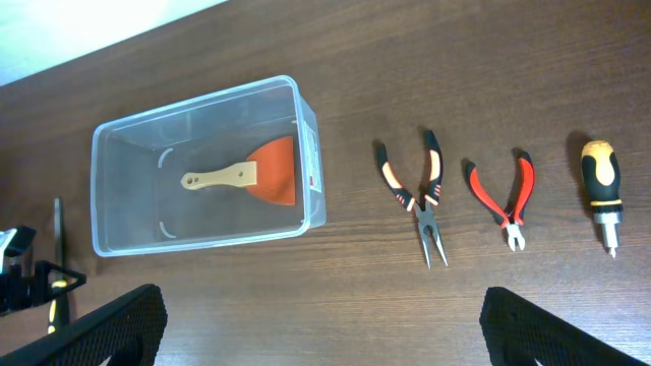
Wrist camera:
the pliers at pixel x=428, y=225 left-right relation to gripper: right
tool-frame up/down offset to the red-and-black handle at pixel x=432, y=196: 10.8 centimetres down
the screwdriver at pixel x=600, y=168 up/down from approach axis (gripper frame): 5.4 centimetres down
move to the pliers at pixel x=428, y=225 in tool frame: 12.6 centimetres right, 14.1 centimetres down and 26.9 centimetres forward
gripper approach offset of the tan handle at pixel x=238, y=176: 36.3 centimetres
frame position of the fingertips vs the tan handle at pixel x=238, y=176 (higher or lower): lower
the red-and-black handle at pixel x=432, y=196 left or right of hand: right
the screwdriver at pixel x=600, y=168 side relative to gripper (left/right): right
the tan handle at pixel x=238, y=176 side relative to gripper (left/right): left
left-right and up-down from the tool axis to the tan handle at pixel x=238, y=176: 12.4 centimetres left and 11.8 centimetres down
